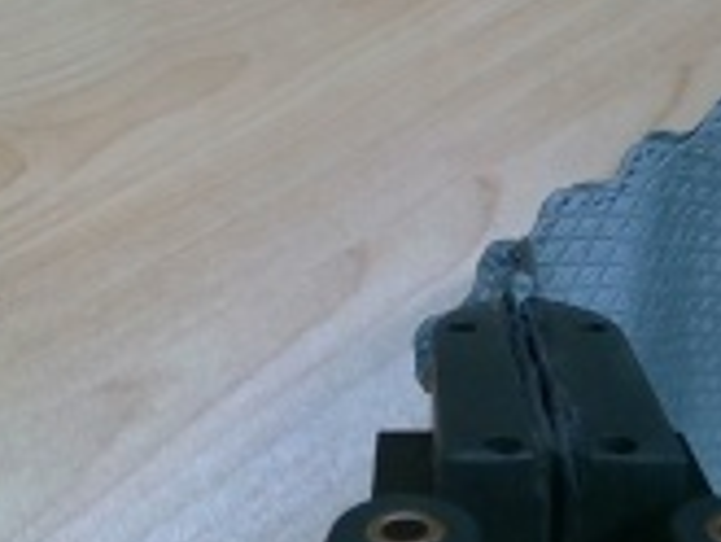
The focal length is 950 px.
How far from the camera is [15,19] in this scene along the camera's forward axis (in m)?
0.22

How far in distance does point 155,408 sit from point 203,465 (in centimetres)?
1.4

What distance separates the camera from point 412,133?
20.5 centimetres

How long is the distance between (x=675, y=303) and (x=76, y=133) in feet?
0.42

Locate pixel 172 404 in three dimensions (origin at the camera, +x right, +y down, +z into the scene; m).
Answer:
(-0.032, 0.023, 0.163)

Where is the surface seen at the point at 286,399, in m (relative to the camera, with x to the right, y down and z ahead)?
(-0.013, 0.022, 0.164)

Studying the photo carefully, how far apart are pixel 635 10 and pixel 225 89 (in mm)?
105

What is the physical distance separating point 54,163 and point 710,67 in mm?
151

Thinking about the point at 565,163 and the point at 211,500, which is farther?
the point at 565,163

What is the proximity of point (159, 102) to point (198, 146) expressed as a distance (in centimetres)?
1.5

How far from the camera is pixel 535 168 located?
202 mm

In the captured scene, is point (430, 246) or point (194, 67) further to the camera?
point (194, 67)

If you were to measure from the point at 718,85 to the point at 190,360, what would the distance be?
0.14 meters

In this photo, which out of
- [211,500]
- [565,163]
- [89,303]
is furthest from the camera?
[565,163]

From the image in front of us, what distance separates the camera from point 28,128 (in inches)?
7.77

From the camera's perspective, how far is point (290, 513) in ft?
0.50

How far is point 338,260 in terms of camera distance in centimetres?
18.3

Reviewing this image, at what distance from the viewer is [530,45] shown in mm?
226

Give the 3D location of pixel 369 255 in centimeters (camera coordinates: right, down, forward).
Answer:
(0.2, -0.3, 18.4)

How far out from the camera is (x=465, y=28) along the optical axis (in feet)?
0.74

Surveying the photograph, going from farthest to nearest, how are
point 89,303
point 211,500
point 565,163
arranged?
point 565,163 > point 89,303 > point 211,500

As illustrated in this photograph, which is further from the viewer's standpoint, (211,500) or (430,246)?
(430,246)

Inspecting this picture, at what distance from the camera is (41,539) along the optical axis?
0.15 meters
